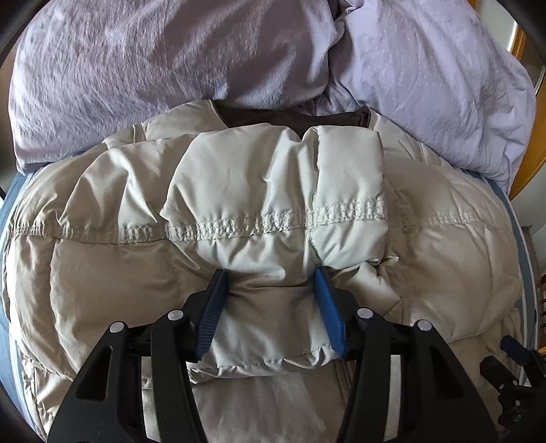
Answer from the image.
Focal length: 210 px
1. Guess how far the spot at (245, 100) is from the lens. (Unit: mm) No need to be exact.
217
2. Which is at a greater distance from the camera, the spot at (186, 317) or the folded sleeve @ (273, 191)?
folded sleeve @ (273, 191)
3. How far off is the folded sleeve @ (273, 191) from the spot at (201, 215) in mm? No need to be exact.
40
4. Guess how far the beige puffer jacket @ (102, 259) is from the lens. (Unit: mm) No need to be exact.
100
